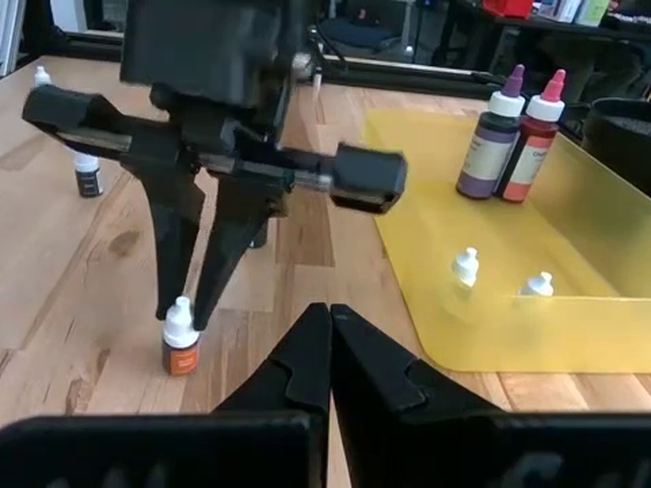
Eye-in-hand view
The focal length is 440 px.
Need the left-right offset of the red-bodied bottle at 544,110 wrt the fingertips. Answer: 22.0cm right
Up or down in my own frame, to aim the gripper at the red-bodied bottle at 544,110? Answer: up
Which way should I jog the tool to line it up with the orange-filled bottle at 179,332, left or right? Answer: left
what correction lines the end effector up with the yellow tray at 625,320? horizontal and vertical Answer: 17.3cm right and 6.4cm down
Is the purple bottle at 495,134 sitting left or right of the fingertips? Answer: right
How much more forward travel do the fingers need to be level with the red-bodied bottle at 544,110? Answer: 30.5cm
